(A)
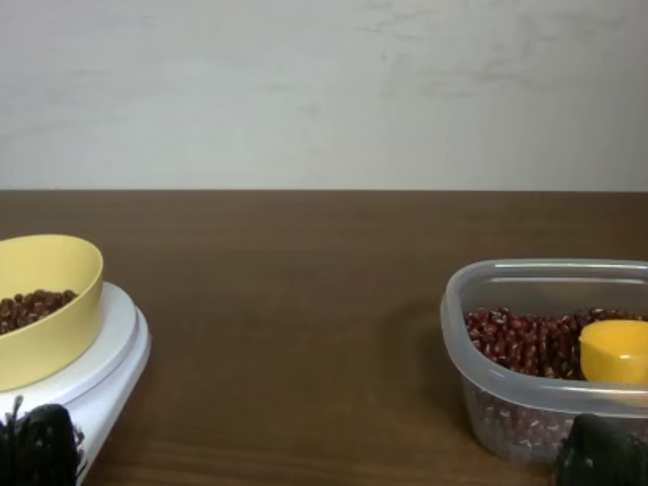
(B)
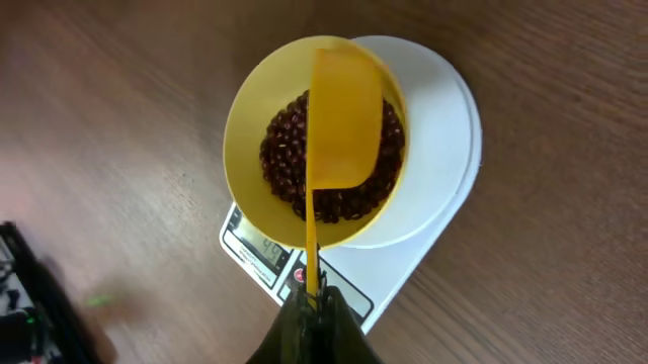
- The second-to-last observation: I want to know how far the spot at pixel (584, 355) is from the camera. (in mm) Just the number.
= 279
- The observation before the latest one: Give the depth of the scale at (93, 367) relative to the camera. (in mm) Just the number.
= 312
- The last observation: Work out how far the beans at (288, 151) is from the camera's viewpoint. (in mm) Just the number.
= 224
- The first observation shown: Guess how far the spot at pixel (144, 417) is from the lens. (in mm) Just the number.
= 323
